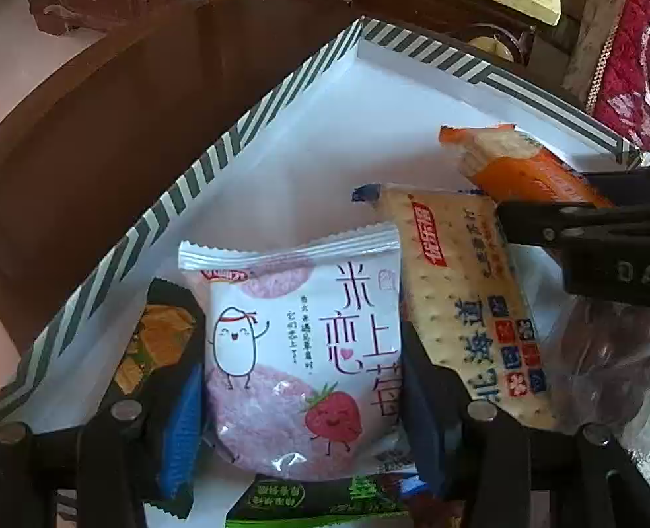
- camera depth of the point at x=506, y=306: 140 mm
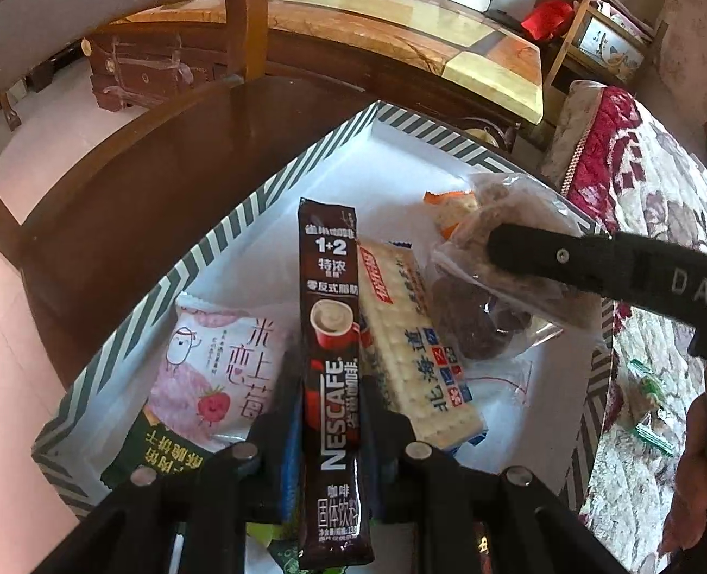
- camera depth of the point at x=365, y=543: 86 mm
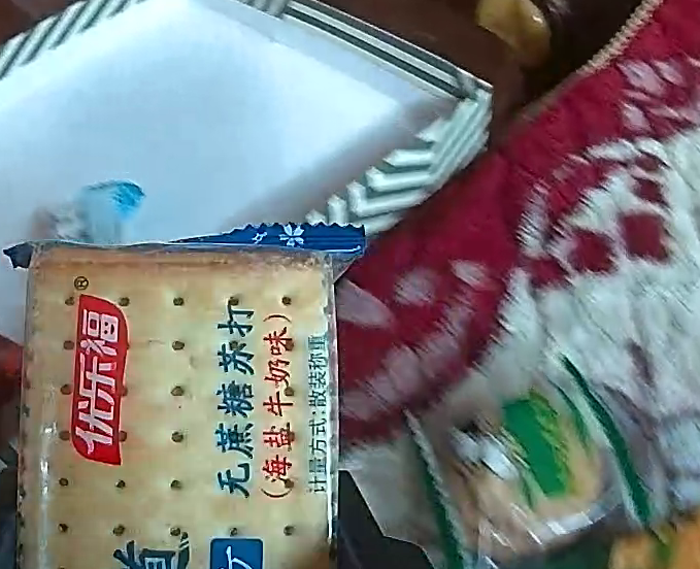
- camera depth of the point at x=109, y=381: 100 mm
